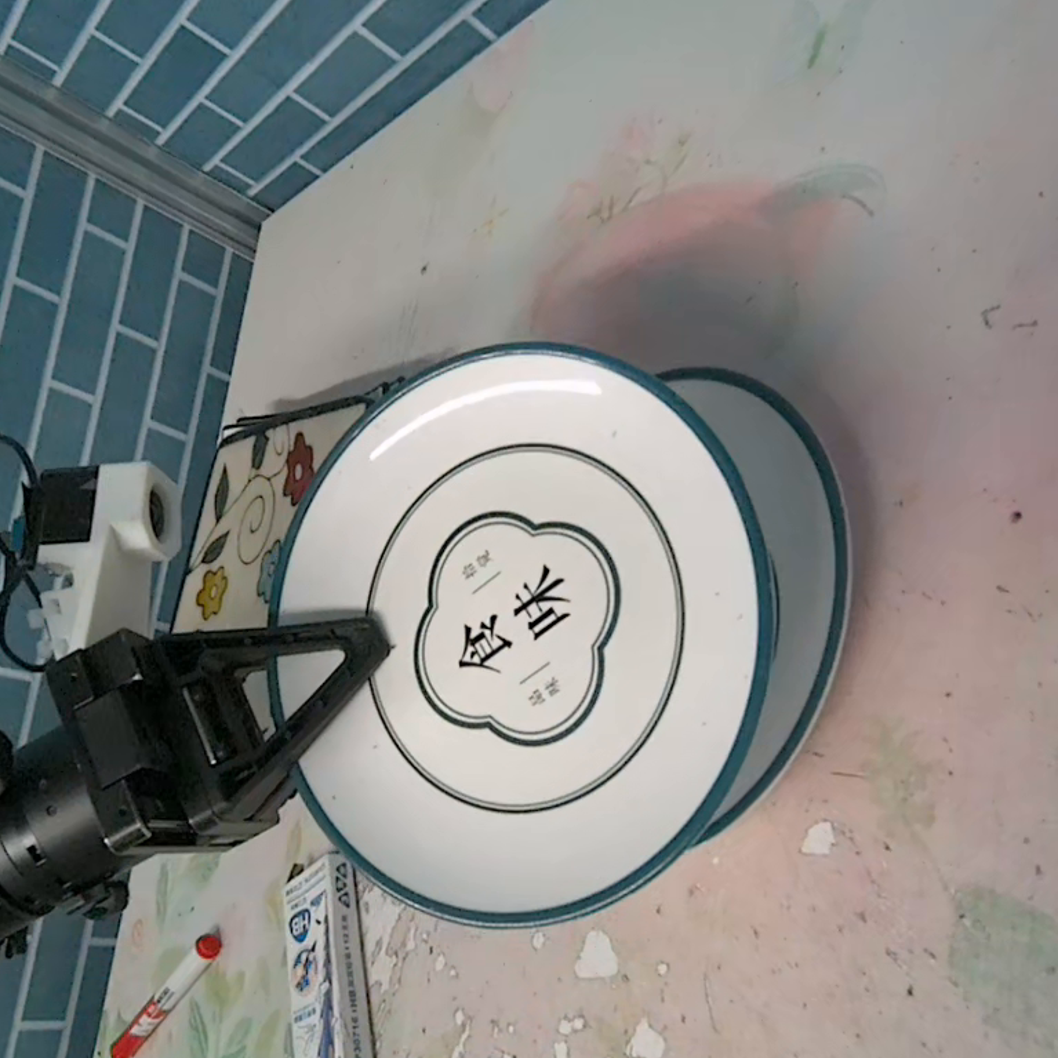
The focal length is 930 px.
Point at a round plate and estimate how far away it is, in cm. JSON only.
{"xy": [524, 511], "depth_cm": 30.9}
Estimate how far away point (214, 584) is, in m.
0.627
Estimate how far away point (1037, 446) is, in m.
0.271
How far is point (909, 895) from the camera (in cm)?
27.5
